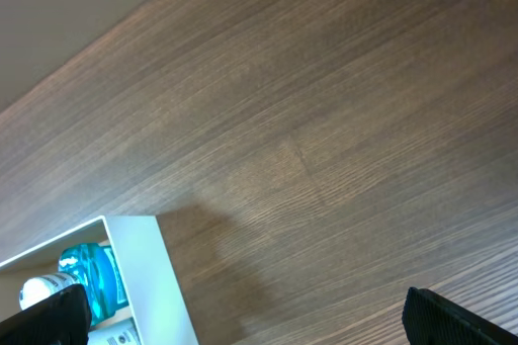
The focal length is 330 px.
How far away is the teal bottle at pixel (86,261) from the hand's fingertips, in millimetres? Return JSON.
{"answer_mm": 263}

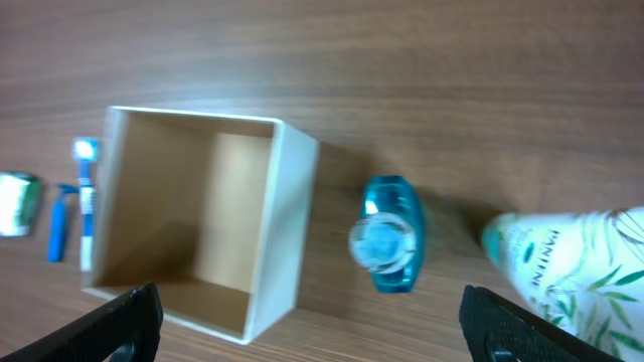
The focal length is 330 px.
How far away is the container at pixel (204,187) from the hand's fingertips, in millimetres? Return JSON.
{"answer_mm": 337}

